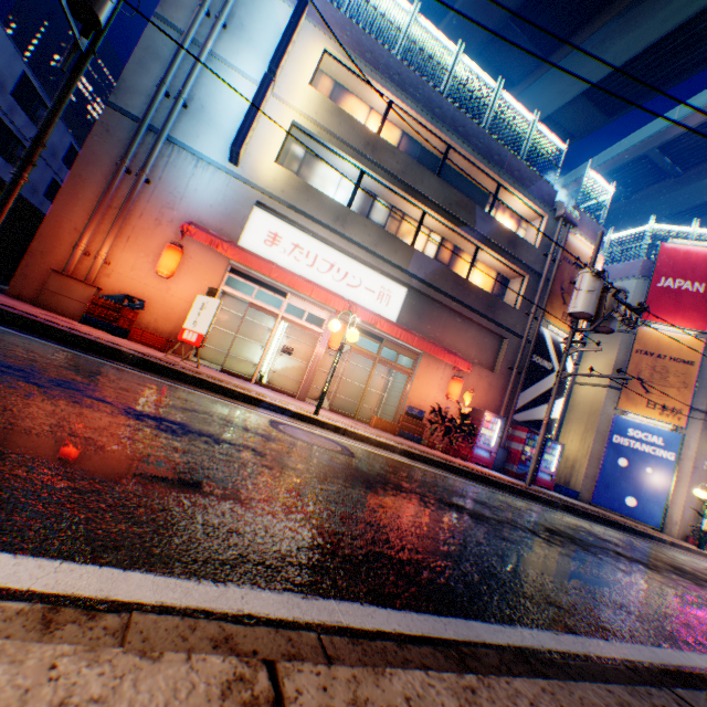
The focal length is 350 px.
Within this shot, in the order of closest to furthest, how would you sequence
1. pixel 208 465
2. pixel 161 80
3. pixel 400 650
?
pixel 400 650 → pixel 208 465 → pixel 161 80

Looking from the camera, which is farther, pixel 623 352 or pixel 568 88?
pixel 568 88

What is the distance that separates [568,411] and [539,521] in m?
15.5

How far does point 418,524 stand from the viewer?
9.33 ft

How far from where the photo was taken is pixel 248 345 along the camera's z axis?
505 inches

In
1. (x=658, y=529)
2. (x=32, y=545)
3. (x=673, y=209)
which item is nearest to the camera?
(x=32, y=545)

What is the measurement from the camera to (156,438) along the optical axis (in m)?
2.51

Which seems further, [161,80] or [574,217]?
[574,217]

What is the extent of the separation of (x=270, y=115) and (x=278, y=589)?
43.4 ft

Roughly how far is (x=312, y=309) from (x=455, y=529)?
31.6ft

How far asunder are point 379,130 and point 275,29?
4.39 m

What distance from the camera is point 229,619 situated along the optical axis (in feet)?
3.35

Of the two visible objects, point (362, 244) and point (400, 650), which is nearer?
point (400, 650)

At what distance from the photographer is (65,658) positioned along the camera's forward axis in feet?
1.72

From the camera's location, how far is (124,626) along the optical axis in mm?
863

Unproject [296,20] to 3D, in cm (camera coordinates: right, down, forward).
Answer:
(-170, -997, 1058)

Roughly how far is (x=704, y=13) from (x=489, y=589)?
30811 mm

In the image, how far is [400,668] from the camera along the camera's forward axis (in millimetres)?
771

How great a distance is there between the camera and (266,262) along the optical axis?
10.8 metres

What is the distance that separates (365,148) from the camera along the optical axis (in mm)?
12461

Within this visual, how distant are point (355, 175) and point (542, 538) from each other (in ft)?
41.5

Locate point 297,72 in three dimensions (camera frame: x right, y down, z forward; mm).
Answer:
(-1820, -9171, 11531)

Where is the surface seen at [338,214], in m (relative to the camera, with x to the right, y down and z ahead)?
(-0.51, -4.75, 12.11)
